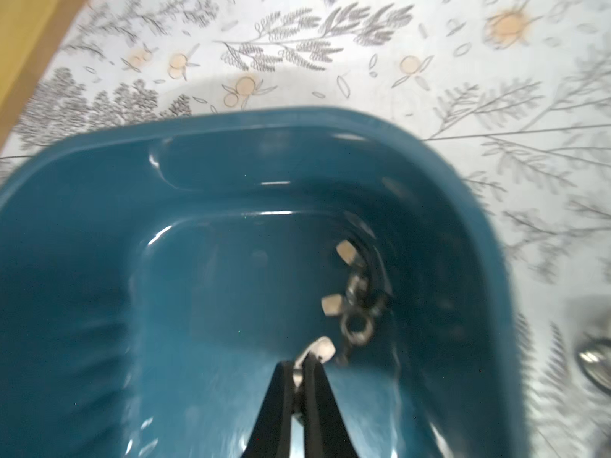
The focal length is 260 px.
> What's the distance to pixel (238, 184) from the camera position? Roughly is fine.
It's roughly 11cm from the lens.
> What's the distance to pixel (570, 58) from the camera position? Roughly is fine.
It's roughly 12cm from the lens.
> What's the distance to pixel (191, 303) from the camera position? Roughly is fine.
It's roughly 13cm from the lens.
> What's the distance to pixel (319, 85) from the camera position? Roughly is fine.
It's roughly 14cm from the lens.
> What's the distance to pixel (93, 227) from the camera position? Roughly is fine.
It's roughly 11cm from the lens.
> What's the distance to pixel (269, 55) from the camera position? Roughly is fine.
It's roughly 14cm from the lens.
